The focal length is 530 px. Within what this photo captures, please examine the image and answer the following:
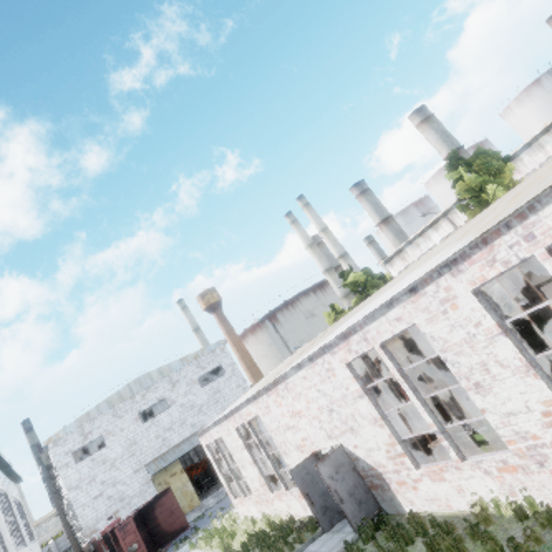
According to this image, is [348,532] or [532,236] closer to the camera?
[532,236]

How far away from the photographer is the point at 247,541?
82.0 ft

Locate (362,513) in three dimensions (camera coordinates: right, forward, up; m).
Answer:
(2.41, 17.98, -6.96)

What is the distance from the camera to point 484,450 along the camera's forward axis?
14986mm

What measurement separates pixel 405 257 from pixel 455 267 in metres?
52.1

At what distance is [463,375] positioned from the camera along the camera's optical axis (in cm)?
1264

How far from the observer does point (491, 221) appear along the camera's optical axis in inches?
437

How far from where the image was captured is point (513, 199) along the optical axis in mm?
12037

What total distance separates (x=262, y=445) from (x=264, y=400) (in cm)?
351

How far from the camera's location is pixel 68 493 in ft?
149

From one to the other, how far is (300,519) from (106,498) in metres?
28.4

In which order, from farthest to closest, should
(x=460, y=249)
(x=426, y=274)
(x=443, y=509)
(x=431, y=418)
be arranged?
(x=443, y=509) → (x=431, y=418) → (x=426, y=274) → (x=460, y=249)

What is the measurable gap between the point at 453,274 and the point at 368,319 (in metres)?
3.37

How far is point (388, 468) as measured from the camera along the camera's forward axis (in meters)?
16.9

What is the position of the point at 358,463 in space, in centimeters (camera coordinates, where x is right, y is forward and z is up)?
(239, 1820, -561)

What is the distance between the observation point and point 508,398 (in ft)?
39.2

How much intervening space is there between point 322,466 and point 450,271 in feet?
30.0

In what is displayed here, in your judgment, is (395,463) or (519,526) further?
(395,463)

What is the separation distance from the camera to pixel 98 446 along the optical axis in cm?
7246

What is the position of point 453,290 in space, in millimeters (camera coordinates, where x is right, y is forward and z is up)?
(3543, 11679, -175)

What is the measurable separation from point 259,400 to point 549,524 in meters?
12.4

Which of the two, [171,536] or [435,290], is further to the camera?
[171,536]

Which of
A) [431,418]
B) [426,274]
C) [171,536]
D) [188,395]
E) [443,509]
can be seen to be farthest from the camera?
[188,395]
